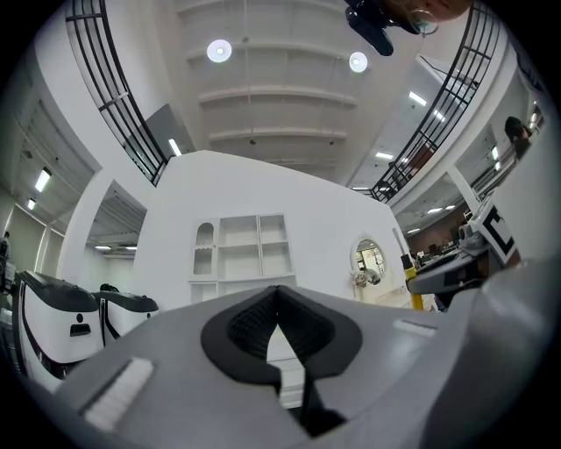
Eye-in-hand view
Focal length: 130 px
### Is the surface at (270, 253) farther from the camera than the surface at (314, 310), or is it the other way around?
The surface at (270, 253).

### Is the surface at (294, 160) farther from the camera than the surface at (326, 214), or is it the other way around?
The surface at (294, 160).

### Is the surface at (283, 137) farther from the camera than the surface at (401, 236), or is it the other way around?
The surface at (283, 137).

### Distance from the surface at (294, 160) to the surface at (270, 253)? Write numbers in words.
Five hundred thirteen centimetres.

